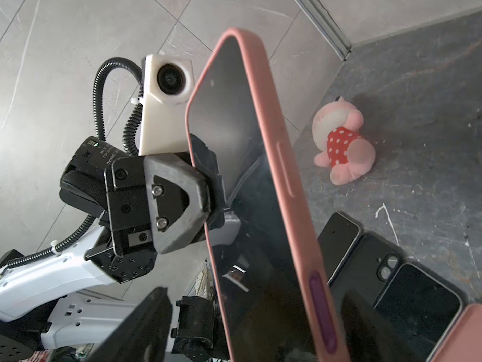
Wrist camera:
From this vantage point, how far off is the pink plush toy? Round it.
Roughly 0.40 m from the viewpoint.
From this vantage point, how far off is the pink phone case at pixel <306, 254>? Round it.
Roughly 0.06 m from the viewpoint.
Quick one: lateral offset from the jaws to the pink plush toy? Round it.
0.16 m right or so.
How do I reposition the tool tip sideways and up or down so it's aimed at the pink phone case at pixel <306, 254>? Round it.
Translate 0.01 m right and 0.04 m up.
